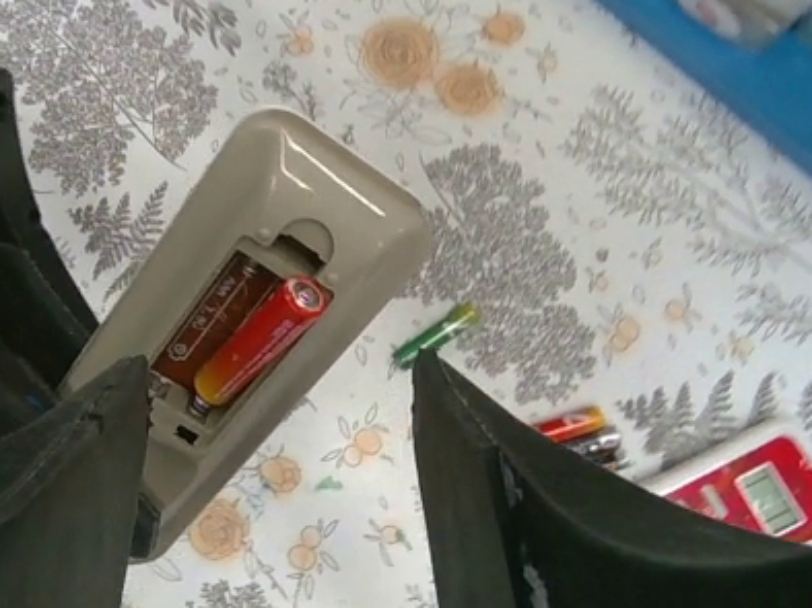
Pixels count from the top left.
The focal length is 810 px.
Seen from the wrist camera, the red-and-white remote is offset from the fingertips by twenty centimetres to the right.
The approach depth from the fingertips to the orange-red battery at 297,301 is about two centimetres.
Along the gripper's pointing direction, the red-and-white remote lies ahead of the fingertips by seven centimetres.
